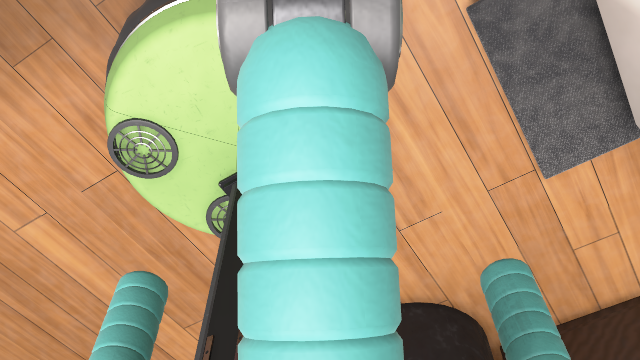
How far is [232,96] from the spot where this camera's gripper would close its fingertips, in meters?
0.887

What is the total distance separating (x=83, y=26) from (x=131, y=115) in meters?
0.296

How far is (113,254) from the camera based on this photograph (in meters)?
1.545

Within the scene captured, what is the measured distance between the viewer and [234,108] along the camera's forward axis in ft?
3.295

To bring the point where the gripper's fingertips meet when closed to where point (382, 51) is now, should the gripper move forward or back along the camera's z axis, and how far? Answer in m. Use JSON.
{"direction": "back", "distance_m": 0.086}

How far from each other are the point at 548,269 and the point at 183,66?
1.209 m

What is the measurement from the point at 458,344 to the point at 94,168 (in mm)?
1120

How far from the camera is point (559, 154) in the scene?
1331 mm

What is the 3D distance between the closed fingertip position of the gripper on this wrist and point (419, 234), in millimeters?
1409

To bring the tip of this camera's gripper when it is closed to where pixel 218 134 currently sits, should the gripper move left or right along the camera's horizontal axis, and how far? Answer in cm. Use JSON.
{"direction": "left", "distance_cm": 19.6}

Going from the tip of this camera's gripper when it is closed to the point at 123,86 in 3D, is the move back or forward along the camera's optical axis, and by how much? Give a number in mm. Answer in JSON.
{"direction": "forward", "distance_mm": 849}

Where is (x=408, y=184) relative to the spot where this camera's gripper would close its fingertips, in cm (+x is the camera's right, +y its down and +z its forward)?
(23.2, 0.7, 127.2)

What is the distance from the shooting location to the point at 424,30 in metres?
1.165

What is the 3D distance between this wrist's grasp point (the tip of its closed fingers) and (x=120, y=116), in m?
0.969

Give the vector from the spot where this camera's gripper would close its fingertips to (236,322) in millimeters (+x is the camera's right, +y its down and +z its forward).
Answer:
(-117, 195, 619)

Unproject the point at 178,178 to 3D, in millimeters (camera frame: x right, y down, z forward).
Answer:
(-289, -3, 1097)

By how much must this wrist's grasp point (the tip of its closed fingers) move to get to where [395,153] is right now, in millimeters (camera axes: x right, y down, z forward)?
(190, -71, 1216)

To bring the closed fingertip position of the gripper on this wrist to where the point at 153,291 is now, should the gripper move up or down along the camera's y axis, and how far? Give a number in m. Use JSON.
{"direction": "down", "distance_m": 0.025}

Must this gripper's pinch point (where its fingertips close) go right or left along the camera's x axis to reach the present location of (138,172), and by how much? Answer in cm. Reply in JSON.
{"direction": "left", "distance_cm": 36.7}

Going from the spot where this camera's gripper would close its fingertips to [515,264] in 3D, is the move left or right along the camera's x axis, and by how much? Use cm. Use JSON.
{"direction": "right", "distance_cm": 5.2}
